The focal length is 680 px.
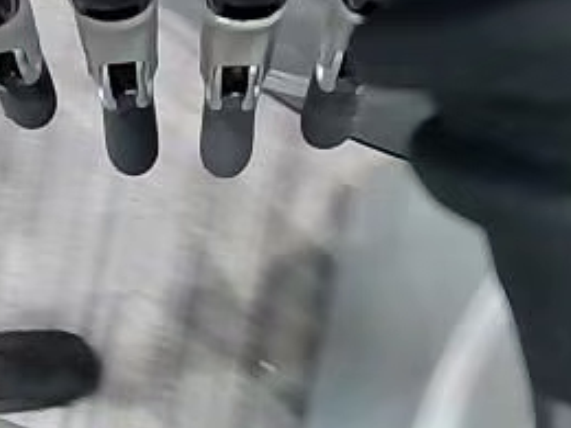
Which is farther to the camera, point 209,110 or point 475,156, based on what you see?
point 209,110

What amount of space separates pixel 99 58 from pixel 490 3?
112 mm

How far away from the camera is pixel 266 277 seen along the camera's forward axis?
0.597 m

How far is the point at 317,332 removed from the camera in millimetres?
596

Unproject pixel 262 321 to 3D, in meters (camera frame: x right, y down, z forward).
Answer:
(-0.021, 0.094, 0.591)

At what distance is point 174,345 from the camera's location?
0.558 metres

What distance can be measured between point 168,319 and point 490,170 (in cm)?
50.6

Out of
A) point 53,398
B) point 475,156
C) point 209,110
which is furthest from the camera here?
point 53,398

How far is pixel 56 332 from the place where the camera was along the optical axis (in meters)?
0.519

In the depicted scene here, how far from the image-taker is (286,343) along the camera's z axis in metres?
0.597

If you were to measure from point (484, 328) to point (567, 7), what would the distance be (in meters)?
0.365

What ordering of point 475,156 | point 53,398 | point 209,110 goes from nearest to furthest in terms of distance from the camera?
point 475,156, point 209,110, point 53,398

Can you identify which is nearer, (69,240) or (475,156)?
(475,156)

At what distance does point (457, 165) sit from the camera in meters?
0.079

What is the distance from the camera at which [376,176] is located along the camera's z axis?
595 mm

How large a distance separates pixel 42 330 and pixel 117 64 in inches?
16.23

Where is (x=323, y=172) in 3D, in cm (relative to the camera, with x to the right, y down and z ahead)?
(3.2, -3.6, 63.1)

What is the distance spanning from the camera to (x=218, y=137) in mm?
174

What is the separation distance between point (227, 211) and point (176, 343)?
0.397 ft

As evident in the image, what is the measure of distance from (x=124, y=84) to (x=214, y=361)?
0.434m

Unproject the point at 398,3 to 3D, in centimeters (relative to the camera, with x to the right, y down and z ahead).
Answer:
(1.1, -2.0, 7.2)

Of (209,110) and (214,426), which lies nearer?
(209,110)

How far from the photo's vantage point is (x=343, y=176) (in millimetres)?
635
